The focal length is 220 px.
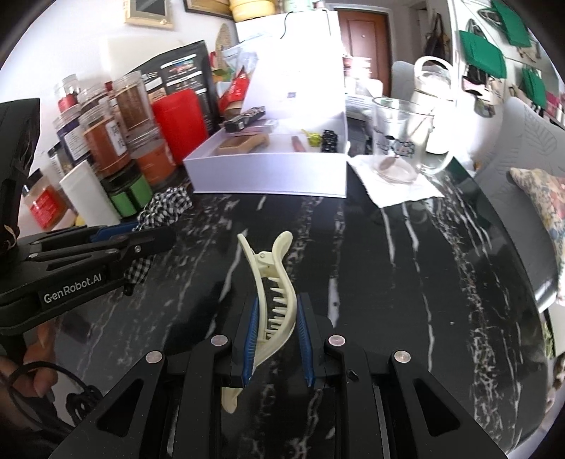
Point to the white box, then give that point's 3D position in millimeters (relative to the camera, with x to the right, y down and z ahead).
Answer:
(268, 177), at (-11, -80, 262)

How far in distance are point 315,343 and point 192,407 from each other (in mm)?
50

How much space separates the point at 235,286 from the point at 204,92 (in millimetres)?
466

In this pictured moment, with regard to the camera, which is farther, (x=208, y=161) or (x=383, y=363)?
(x=208, y=161)

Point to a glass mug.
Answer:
[399,141]

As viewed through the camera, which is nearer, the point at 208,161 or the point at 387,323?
the point at 387,323

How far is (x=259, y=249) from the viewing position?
0.217 m

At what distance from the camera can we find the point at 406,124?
0.623ft

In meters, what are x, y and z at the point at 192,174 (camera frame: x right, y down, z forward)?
(-0.124, -0.097, 0.288)

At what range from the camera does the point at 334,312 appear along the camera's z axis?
0.161 metres

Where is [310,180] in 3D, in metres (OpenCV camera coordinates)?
(0.039, -0.072, 0.252)

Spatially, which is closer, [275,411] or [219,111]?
[275,411]

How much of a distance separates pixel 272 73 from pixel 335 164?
37.6 cm

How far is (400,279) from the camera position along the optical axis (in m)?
0.169

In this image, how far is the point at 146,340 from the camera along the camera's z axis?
0.159 m

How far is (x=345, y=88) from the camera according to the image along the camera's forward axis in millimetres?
455

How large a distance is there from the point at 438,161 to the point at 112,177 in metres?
0.555

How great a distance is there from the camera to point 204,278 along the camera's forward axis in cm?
20.3

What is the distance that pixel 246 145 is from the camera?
1.077 feet
